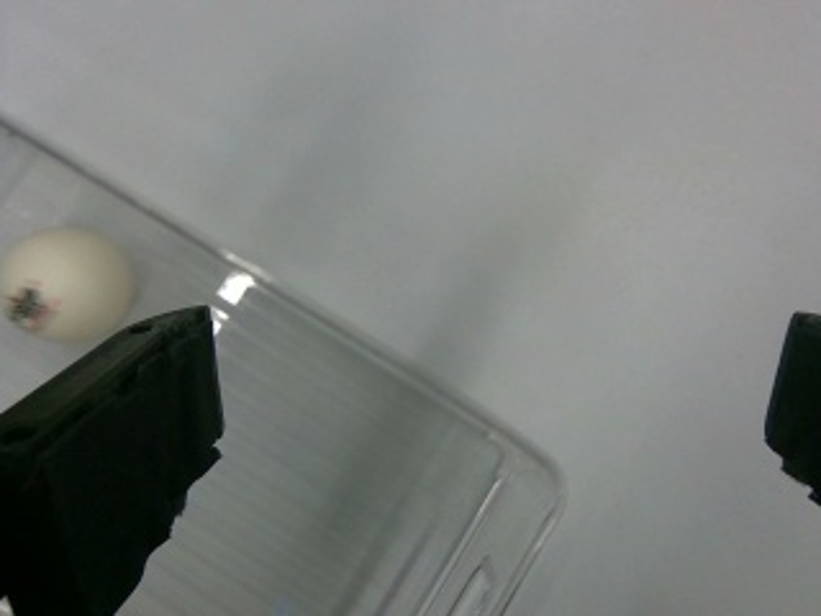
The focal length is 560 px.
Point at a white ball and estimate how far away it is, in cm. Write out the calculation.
Pixel: (65, 281)
Opposite edges: (66, 229), (66, 340)
Size in the image = 340 - 229 = 111 px
Physical size ≈ 4.3 cm
Distance = focal length × physical size / size in the image = 560 × 4.3 / 111 = 21.7 cm
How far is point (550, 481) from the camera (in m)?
0.21
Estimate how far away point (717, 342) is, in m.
0.22
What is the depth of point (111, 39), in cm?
22.6
